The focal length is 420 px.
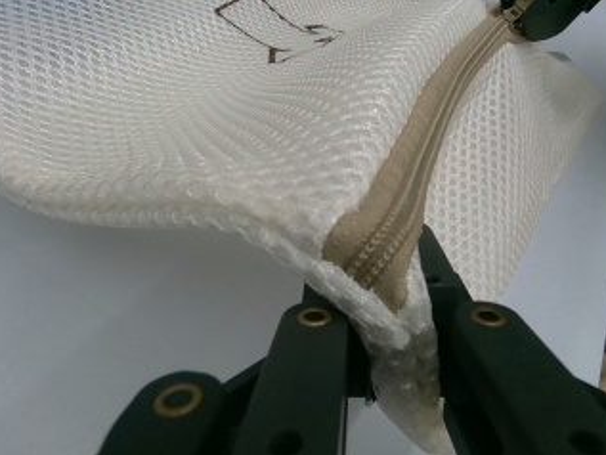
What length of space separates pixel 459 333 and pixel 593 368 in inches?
5.25

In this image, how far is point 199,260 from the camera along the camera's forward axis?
14.7 cm

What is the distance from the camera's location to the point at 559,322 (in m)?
0.164

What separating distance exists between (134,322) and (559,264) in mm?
177

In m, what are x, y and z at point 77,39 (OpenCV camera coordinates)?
(-0.084, -0.071, 0.162)

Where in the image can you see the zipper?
(427, 132)

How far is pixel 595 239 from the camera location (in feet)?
0.640

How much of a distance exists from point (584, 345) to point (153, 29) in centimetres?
22.3

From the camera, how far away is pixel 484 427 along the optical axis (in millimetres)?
62

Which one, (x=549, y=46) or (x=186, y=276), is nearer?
(x=186, y=276)

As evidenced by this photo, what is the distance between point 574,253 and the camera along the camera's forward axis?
0.188 meters

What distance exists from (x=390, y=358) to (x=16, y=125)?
0.406ft

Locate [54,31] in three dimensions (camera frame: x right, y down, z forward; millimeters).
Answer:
(-90, -72, 158)

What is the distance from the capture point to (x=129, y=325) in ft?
0.426

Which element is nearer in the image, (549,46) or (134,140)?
(134,140)

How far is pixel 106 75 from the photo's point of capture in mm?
162

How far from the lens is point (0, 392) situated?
0.374ft

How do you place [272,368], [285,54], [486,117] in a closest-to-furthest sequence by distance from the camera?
[272,368], [486,117], [285,54]
